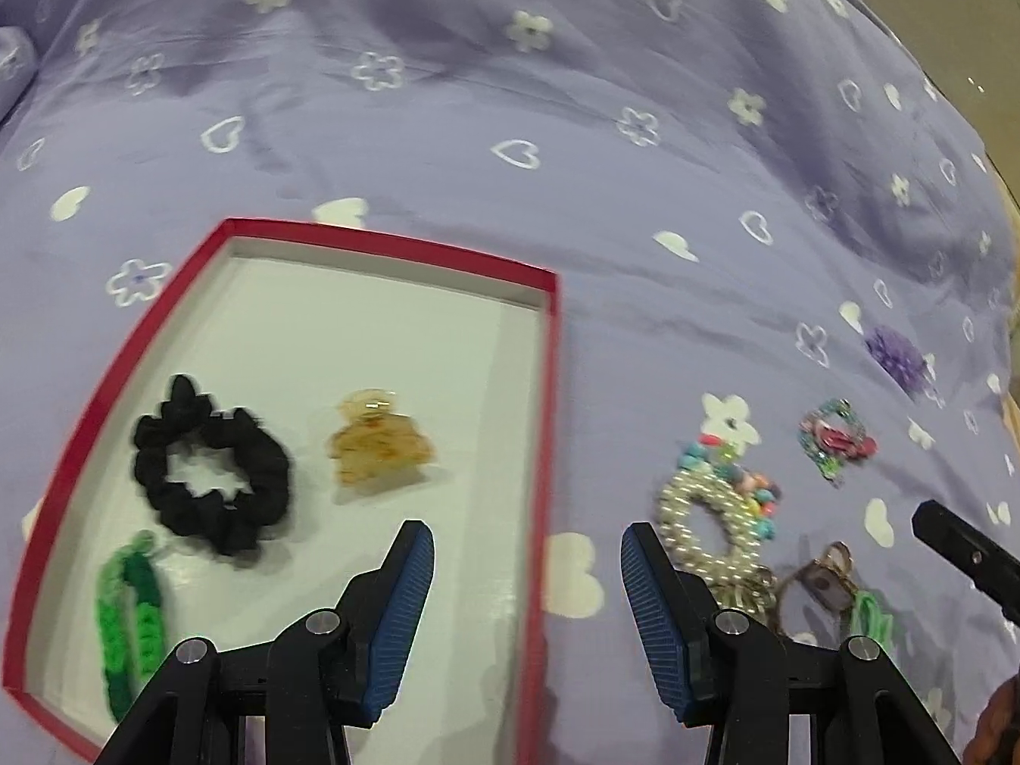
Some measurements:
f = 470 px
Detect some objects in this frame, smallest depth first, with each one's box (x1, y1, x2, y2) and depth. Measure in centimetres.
- black scrunchie: [133, 375, 291, 555], 15.0 cm
- yellow hair claw clip: [329, 389, 434, 486], 18.2 cm
- green braided bracelet: [849, 590, 894, 656], 20.7 cm
- colorful bead bracelet: [657, 436, 779, 622], 23.2 cm
- colorful bead bracelet: [798, 398, 878, 486], 28.2 cm
- purple hair tie: [866, 326, 926, 396], 35.6 cm

